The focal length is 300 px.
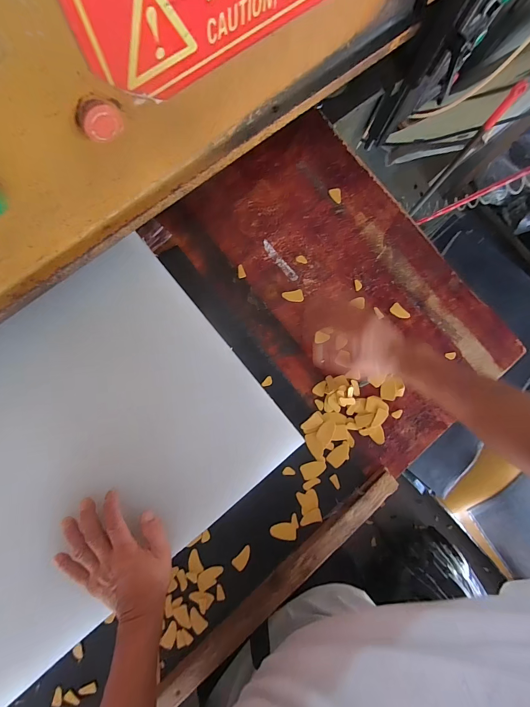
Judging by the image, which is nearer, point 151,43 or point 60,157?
point 151,43

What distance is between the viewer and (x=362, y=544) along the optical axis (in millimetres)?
1361

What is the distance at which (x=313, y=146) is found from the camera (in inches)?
23.18

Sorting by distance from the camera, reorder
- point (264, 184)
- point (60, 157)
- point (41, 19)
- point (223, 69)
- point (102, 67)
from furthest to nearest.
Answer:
point (264, 184)
point (223, 69)
point (60, 157)
point (102, 67)
point (41, 19)

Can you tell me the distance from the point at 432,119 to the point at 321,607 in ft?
5.91

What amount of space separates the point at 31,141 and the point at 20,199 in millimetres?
68

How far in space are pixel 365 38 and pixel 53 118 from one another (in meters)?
0.52

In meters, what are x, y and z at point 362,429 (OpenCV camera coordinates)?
(0.168, 0.133, 0.520)

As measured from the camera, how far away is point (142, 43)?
0.29m

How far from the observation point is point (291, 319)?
1.752 ft

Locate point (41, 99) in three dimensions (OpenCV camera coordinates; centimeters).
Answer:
(-20.3, -23.0, 27.2)

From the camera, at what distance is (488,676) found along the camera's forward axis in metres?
0.19

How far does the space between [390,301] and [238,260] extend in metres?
0.29

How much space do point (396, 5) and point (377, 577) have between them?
177.0 cm

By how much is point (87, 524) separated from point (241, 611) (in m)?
0.26

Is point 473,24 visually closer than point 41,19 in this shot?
No

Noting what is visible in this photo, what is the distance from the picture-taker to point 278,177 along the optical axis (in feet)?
1.86

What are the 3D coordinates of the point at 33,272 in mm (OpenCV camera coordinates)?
(-320, -111, 414)

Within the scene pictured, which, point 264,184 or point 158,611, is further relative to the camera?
point 264,184

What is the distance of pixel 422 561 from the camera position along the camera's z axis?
1138mm

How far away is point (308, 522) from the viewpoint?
1.608 ft

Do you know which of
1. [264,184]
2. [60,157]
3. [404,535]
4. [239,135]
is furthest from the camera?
[404,535]

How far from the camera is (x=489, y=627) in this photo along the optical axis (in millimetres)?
229
